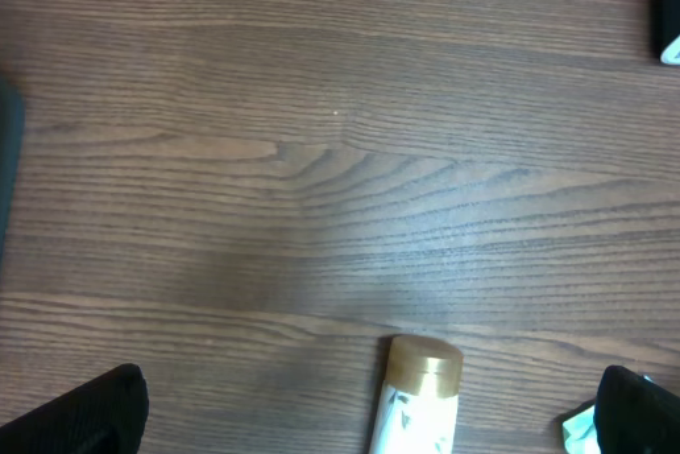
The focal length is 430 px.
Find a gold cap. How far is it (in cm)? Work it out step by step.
Location: (423, 360)
Edges: (389, 360), (460, 373)
Size in pixels = sqrt((460 - 389)**2 + (373 - 360)**2) = 72 px
Actual size ~ 4.5 cm
Depth = focal length * actual size / size in pixels = 430 * 4.5 / 72 = 26.9 cm
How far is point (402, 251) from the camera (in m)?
0.309
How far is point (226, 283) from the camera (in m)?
0.304
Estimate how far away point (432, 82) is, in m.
0.318
